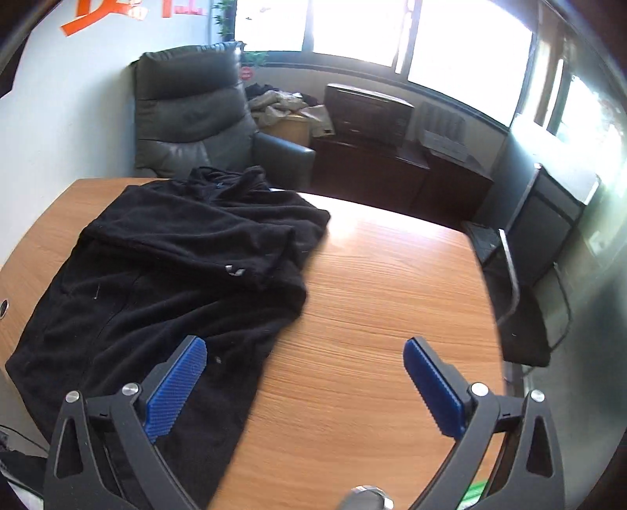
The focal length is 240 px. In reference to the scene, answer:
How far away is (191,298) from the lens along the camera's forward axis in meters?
0.326

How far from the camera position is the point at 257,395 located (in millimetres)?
273

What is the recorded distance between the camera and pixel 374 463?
8.76 inches

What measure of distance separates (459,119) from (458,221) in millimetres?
780

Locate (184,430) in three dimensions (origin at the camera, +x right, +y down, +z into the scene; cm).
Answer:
(-14.7, 19.8, 21.8)

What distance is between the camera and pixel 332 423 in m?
0.260

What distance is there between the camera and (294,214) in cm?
46.4

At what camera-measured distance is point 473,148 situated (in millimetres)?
1356

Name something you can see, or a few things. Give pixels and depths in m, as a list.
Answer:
- black fleece jacket (169, 275): 0.350 m
- grey leather armchair (192, 118): 0.865 m
- wooden worktop (384, 298): 0.386 m

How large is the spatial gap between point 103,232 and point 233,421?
426mm

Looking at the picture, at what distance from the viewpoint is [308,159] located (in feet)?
3.245

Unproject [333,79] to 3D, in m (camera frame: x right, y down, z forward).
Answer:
(0.193, -1.292, 1.272)

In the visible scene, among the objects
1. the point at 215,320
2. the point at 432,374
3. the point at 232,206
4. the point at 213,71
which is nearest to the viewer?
the point at 432,374

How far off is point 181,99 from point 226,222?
868 mm

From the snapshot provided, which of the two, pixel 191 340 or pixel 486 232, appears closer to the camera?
pixel 191 340

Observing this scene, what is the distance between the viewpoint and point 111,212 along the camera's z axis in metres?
0.428

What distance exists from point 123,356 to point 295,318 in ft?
0.894

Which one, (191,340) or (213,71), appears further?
(213,71)
